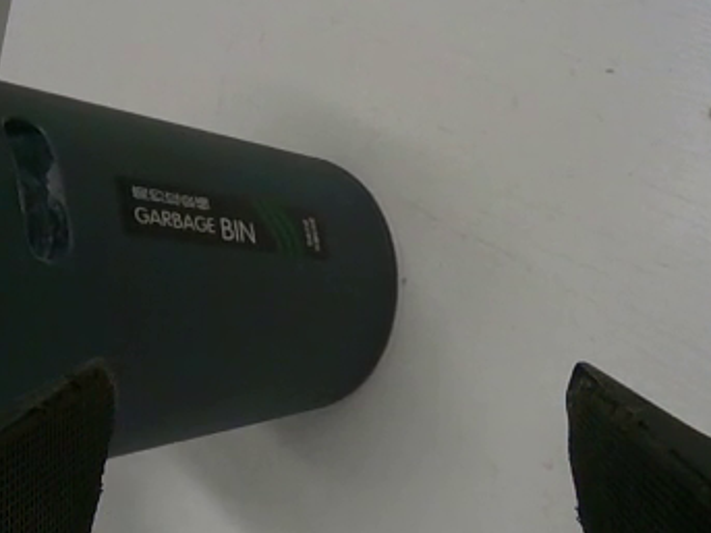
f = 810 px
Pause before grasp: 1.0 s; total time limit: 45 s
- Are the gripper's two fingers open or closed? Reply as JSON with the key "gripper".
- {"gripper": "open"}
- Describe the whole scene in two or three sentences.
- A dark garbage bin with a printed label comes in from the left side of the view, against a pale, slightly marked surface. Two dark, textured gripper fingers show at the lower left and lower right corners. Nothing is held between them.
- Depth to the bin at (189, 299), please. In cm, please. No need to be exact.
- 34 cm or so.
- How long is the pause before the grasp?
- 1.0 s
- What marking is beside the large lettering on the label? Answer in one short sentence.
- There are curved green stripes beside the lettering.
